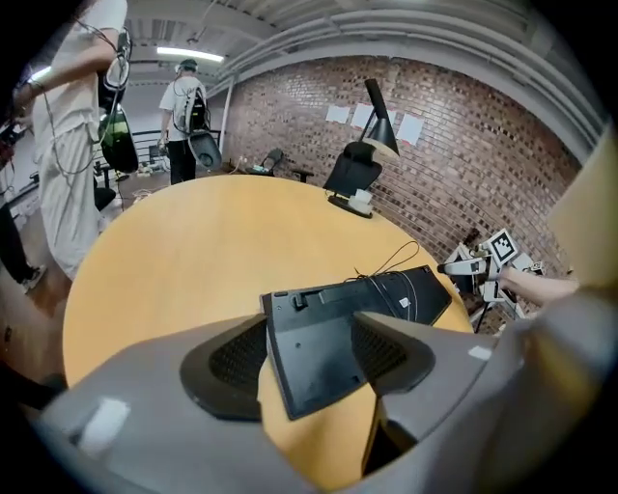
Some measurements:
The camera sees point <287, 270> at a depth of 237 mm.
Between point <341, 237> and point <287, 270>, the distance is 197 mm.
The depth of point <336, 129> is 1566 mm.
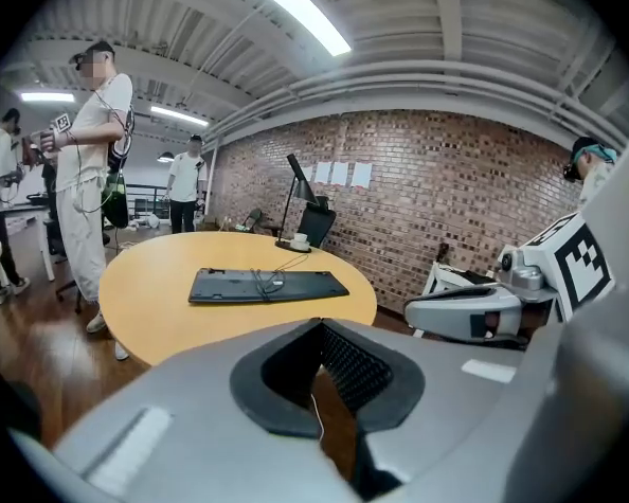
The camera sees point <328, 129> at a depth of 1921 mm.
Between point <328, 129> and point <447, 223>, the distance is 1960 mm.
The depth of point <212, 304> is 326 mm.
